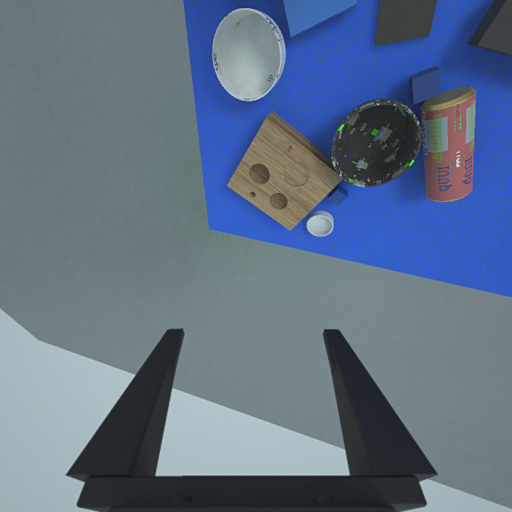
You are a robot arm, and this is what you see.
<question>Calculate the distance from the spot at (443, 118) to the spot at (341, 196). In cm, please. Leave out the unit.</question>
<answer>16.2</answer>
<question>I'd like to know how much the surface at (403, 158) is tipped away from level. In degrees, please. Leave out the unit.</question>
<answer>84</answer>
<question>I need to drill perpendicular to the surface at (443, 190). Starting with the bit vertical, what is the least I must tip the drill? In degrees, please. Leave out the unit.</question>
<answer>22</answer>
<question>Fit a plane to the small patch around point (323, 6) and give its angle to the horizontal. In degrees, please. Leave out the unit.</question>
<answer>0</answer>
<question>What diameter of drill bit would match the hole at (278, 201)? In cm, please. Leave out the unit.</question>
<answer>3.3</answer>
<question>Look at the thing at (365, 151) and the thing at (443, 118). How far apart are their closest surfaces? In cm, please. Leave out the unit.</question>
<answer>0.7</answer>
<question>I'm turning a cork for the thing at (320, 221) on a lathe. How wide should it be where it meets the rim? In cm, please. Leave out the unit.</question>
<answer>4.6</answer>
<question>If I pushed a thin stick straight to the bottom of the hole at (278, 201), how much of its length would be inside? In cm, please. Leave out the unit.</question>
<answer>1.9</answer>
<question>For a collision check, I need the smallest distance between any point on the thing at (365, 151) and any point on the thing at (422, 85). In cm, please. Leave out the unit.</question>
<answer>0.7</answer>
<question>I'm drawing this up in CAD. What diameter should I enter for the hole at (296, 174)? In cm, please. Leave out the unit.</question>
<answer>4.2</answer>
